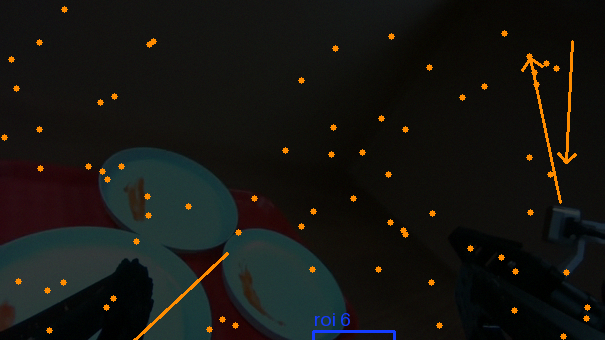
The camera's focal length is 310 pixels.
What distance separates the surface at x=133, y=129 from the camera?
54.5 centimeters

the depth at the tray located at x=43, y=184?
33.3 centimeters

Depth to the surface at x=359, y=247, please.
65.4 centimeters

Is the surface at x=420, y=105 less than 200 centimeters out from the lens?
yes

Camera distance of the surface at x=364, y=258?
62.7 centimeters

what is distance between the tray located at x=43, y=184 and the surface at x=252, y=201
30.0 centimeters

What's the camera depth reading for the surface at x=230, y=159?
66.9 centimeters

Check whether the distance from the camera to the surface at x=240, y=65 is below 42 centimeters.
no

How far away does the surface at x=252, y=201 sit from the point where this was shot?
55.8 centimeters

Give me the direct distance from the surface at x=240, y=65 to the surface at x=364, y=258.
47.1 centimeters

